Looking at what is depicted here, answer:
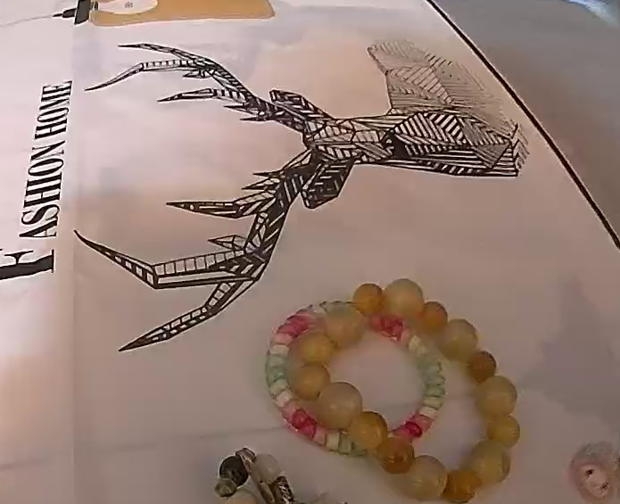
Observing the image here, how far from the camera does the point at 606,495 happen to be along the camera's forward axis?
5.93 inches

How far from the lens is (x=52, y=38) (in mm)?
275

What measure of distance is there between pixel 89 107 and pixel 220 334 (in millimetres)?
136

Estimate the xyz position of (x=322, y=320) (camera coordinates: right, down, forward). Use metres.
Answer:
(0.004, 0.021, 0.172)

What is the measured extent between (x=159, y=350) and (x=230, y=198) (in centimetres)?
6.9

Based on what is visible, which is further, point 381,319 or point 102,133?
point 102,133

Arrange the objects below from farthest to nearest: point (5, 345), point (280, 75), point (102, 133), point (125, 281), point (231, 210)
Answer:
point (280, 75)
point (102, 133)
point (231, 210)
point (125, 281)
point (5, 345)

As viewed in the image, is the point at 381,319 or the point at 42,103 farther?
the point at 42,103

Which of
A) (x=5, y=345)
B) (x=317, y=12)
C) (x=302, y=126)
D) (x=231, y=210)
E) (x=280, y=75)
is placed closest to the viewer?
(x=5, y=345)

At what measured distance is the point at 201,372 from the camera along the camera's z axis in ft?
0.506

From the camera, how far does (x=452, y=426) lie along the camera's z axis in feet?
0.512

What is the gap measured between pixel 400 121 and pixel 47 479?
213 millimetres

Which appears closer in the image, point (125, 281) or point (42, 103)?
point (125, 281)

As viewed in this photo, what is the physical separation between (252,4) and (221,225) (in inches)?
7.81

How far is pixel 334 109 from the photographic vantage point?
0.254 m

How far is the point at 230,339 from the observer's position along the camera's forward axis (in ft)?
0.536

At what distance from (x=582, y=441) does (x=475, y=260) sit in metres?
0.077

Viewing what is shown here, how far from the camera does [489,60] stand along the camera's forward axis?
1.073ft

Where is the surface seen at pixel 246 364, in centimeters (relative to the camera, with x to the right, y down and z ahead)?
(-1.9, 3.3, 15.9)

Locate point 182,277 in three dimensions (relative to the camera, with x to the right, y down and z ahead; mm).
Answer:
(-41, 8, 175)

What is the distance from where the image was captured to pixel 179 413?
145 mm

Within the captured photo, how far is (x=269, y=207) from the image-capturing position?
0.666 ft

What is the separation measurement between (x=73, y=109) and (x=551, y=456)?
9.33 inches
